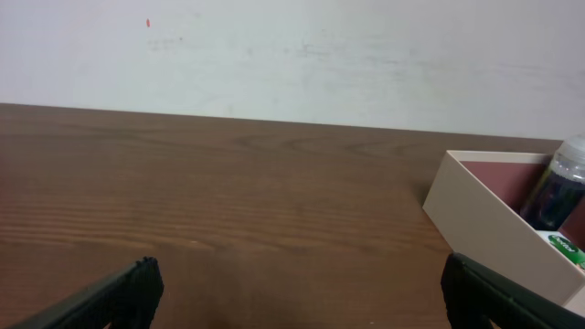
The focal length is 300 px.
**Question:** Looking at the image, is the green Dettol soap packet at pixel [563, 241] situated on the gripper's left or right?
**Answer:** Right

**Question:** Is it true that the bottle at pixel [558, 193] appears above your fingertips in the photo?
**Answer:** Yes

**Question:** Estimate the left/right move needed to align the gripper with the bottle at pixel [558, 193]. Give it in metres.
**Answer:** 0.313 metres right

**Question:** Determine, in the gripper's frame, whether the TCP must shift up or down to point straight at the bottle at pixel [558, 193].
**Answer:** Down

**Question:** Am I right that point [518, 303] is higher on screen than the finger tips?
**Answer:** No

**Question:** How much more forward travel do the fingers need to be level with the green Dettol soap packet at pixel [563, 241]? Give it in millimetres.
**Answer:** 189 millimetres

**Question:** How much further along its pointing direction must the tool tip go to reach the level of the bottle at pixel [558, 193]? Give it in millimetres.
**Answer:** 229 millimetres

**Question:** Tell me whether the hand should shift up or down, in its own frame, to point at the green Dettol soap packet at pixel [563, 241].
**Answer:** Down

